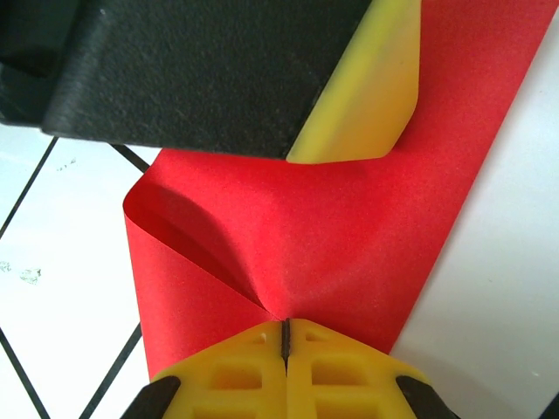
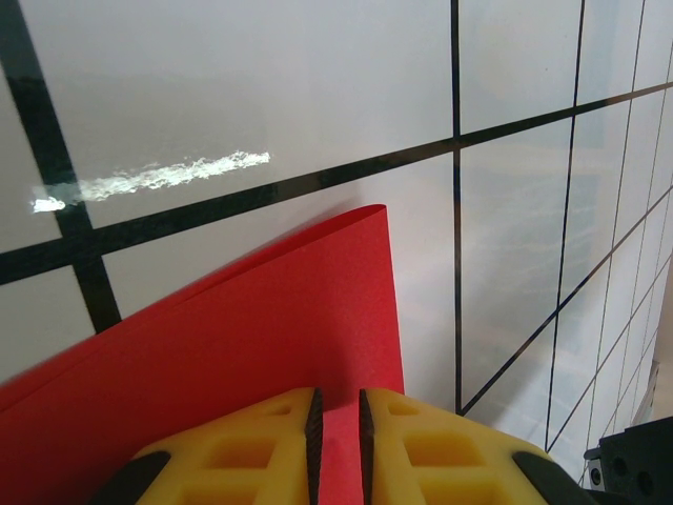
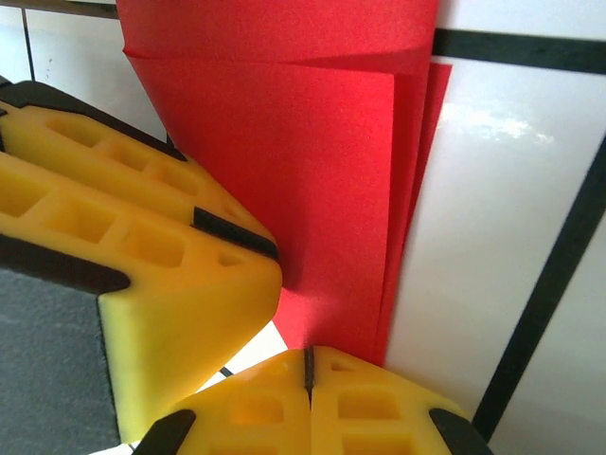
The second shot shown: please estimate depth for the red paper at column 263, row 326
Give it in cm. It's 7.9 cm away.
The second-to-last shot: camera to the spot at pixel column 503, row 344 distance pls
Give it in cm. Looks like 17.2 cm.
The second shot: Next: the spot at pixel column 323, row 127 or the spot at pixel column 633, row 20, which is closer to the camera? The spot at pixel column 323, row 127.
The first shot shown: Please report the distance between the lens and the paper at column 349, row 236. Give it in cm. 9.3 cm, roughly.
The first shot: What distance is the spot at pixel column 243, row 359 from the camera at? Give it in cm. Around 7.0 cm.
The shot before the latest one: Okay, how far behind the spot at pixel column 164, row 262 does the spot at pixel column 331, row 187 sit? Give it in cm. Depth difference is 2.3 cm.
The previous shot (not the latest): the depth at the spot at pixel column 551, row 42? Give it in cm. Approximately 15.4 cm.
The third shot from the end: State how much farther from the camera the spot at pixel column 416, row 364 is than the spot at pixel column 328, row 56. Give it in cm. Around 3.1 cm, I think.
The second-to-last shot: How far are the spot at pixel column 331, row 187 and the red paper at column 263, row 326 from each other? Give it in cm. roughly 3.2 cm
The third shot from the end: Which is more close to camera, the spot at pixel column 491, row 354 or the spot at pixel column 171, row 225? The spot at pixel column 491, row 354, by the look of it.
